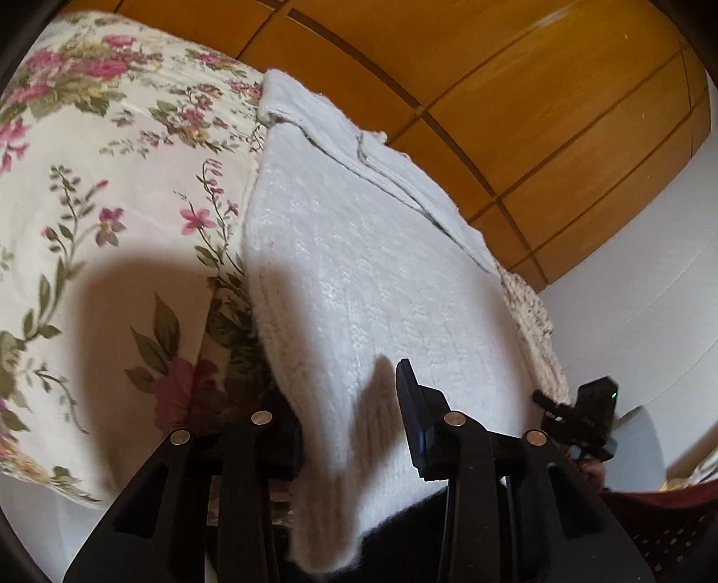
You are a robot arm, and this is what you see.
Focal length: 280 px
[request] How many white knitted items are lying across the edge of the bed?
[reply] Just one.
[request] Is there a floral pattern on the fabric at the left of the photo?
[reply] Yes, it has pink flowers and green leaves on a cream background.
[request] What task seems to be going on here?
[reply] Someone seems to be folding or handling a white knitted garment on a bed with grippers.
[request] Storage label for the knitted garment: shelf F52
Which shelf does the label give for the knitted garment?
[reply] Shelf F52
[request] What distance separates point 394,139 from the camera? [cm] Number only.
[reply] 57.3
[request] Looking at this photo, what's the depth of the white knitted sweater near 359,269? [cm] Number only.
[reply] 16.6
